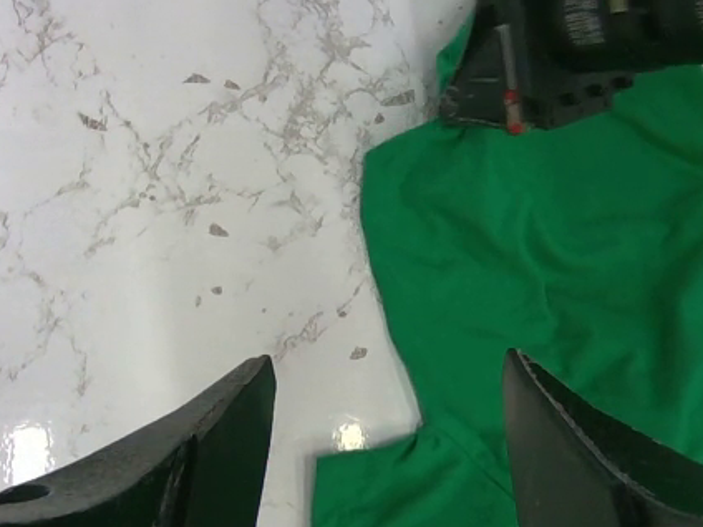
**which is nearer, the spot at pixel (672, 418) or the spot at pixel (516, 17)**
the spot at pixel (516, 17)

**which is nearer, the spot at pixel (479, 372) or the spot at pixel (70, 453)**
the spot at pixel (70, 453)

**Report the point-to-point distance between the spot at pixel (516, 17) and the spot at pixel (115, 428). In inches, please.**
roughly 10.6 inches

